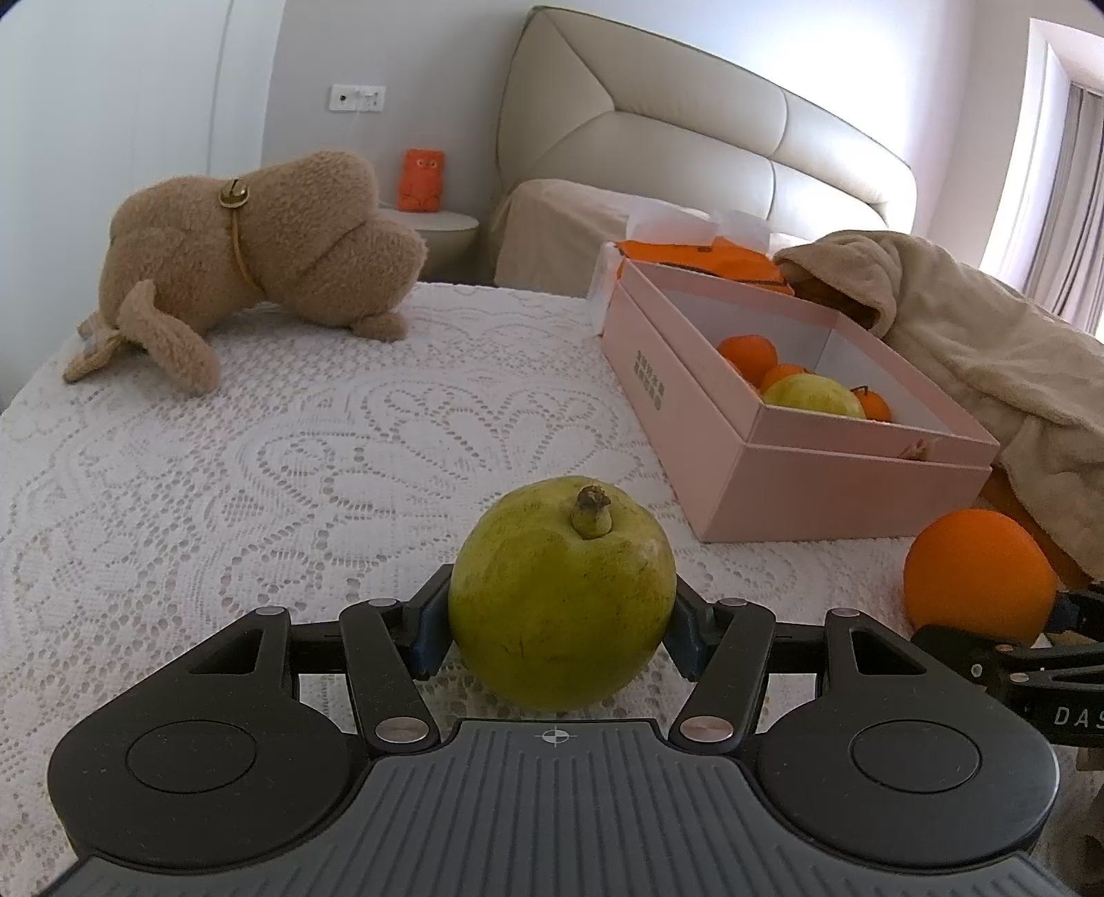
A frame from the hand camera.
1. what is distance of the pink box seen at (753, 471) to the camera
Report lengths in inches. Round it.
Roughly 7 in from the viewpoint.
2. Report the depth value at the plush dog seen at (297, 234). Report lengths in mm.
The camera is 245 mm from the plush dog seen at (297, 234).
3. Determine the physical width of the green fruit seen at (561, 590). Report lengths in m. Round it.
Approximately 0.05 m.
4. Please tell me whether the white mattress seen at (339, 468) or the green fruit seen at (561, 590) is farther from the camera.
I think the white mattress.
